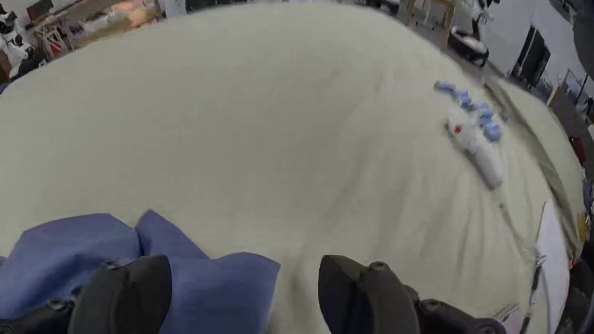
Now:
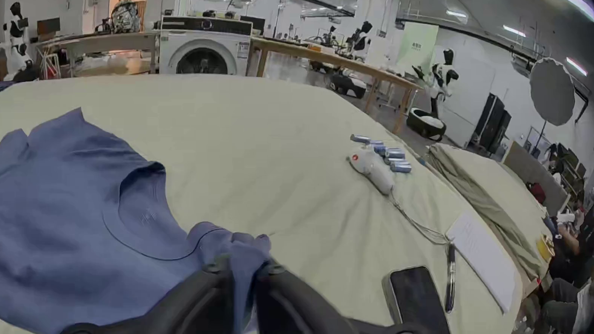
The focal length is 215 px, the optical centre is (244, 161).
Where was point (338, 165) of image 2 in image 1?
[439, 140]
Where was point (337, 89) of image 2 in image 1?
[369, 4]
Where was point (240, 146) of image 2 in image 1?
[303, 121]
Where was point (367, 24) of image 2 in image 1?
out of view
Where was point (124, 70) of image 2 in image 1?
[128, 22]
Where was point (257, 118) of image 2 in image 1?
[311, 61]
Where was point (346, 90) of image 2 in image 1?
[379, 5]
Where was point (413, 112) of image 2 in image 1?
[454, 32]
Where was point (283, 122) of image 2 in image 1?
[349, 65]
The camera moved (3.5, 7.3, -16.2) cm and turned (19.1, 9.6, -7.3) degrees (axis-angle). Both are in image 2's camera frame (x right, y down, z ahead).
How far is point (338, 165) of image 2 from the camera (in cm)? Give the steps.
Same point in image 1: (439, 140)
Lens distortion: too large to triangulate
Depth ≈ 40.9 cm
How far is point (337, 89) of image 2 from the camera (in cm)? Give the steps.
Same point in image 1: (369, 4)
Lens distortion: too large to triangulate
Depth ≈ 383.9 cm
